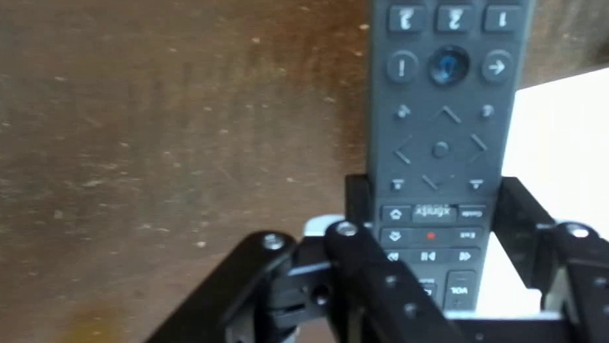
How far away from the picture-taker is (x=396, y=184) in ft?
0.503

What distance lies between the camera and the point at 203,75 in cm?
22.5

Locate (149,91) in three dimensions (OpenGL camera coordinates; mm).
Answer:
(-72, 37, -228)

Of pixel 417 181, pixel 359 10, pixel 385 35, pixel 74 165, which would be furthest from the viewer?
pixel 74 165

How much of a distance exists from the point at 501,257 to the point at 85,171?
0.222 meters

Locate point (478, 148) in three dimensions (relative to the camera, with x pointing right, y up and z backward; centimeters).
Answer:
(5.5, 0.7, -14.7)

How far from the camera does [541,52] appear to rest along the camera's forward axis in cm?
22.2

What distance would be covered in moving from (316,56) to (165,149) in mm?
87

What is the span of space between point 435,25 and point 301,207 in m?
0.145

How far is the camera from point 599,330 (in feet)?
0.258

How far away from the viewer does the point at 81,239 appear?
0.858 ft

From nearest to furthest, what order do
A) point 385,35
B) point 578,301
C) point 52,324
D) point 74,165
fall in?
1. point 578,301
2. point 385,35
3. point 74,165
4. point 52,324

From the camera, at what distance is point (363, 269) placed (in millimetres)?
102

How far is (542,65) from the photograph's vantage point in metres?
0.224

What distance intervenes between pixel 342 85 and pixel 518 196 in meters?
0.108

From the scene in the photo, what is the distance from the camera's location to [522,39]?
0.131 m

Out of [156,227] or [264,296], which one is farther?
[156,227]

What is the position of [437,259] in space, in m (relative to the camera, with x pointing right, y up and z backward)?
(0.046, -0.031, -0.167)

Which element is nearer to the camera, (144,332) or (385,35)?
(385,35)

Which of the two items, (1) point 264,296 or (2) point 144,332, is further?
(2) point 144,332

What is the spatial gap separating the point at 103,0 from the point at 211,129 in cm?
7.2

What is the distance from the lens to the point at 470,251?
16.4 centimetres

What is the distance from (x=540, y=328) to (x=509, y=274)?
194mm
